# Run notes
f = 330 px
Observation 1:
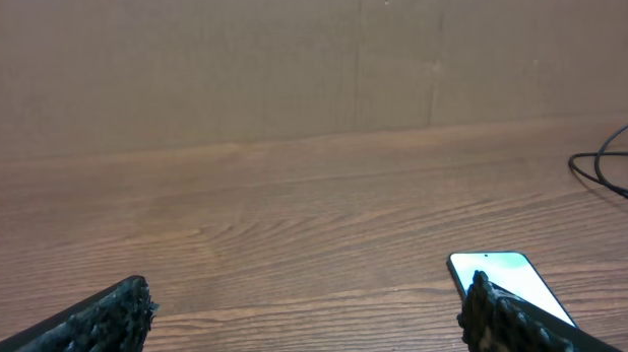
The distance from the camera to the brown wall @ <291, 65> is 0.565 m.
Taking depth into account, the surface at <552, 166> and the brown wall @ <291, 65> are 0.439 m apart.
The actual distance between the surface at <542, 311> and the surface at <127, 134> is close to 0.649 m.
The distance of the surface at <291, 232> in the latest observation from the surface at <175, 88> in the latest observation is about 0.349 m.
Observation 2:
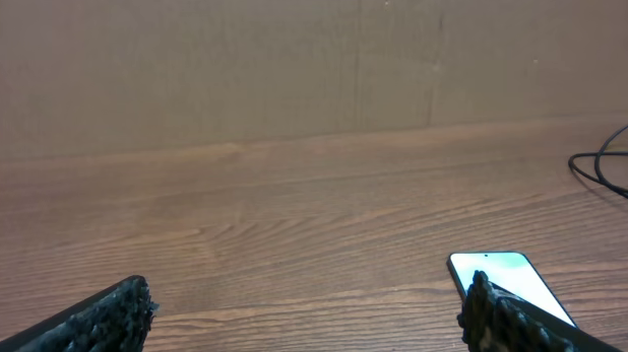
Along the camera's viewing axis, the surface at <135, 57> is 0.531 m out.
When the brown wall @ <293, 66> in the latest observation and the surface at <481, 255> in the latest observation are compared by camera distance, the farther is the brown wall @ <293, 66> in the latest observation.
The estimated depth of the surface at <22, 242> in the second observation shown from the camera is 0.383 m.
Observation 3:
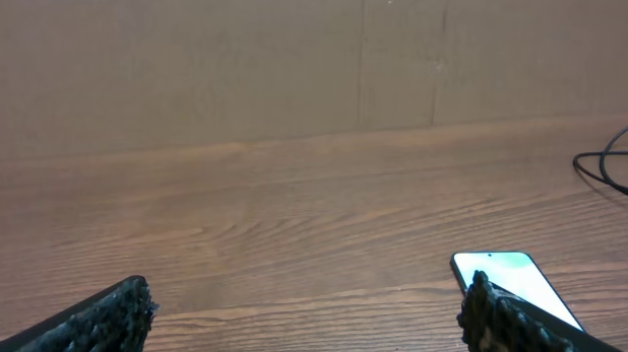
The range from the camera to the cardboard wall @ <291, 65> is 0.565 m.
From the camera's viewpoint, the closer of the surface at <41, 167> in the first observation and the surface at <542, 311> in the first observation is the surface at <542, 311> in the first observation.
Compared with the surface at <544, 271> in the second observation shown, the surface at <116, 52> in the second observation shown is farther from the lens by 0.206 m.
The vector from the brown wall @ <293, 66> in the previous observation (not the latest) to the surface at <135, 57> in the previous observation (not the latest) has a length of 0.255 m.
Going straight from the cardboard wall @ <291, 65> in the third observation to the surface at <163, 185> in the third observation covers 0.285 m.
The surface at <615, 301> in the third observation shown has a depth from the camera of 0.283 m.
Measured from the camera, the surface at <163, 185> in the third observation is 0.488 m away.
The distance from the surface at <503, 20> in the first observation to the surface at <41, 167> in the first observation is 0.837 m.
